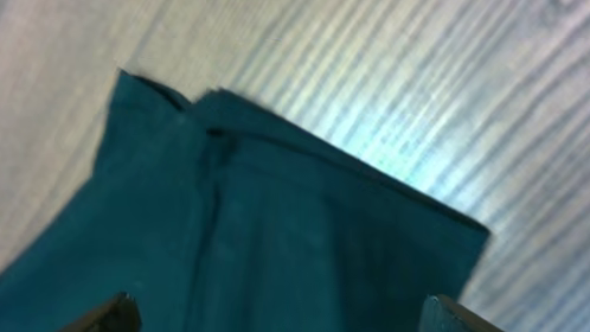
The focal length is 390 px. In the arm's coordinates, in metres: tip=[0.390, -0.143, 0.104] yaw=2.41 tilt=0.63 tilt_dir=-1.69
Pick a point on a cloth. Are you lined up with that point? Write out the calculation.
Cloth: pixel (275, 250)
Where the gripper would land if it went straight down: (364, 257)
Gap right in the image: about -0.051 m
Gap up in the image: about 0.001 m
Image right, in the arm's axes = (cos(yaw), sin(yaw)) = (cos(2.41), sin(2.41)) = (-0.744, 0.668)
Image up, in the arm's axes = (-sin(yaw), cos(yaw)) = (-0.668, -0.744)
Move = gap right * image right + gap up * image up = -0.051 * (-0.744, 0.668) + 0.001 * (-0.668, -0.744) = (0.037, -0.035) m
Target = tip + move = (0.390, -0.143) + (0.037, -0.035) = (0.427, -0.178) m
Length of the move = sqrt(0.037^2 + (-0.035)^2) = 0.051 m
Lined up (within 0.02 m)? 0.051 >= 0.02, so no
